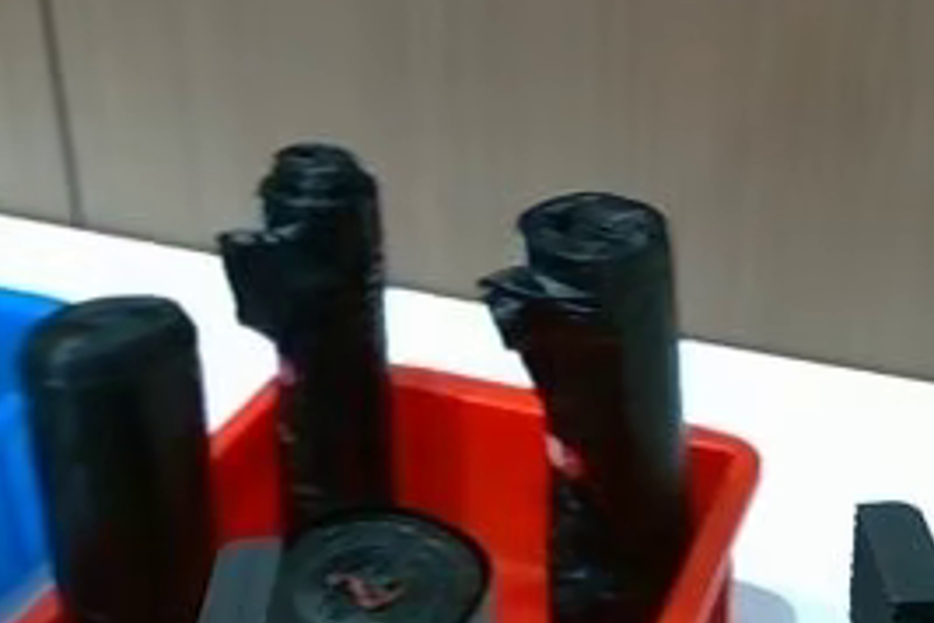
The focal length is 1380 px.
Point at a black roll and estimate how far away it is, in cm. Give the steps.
Location: (113, 376)
Edges: (48, 511), (207, 489)
Span in the image = √((207 − 48)² + (511 − 489)²) = 161 px
True span ≈ 3.9 cm
Distance = focal length × true span ÷ span in the image = 1380 × 3.9 ÷ 161 = 33.4 cm
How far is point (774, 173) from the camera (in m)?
0.610
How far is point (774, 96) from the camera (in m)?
0.597
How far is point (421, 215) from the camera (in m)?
0.685
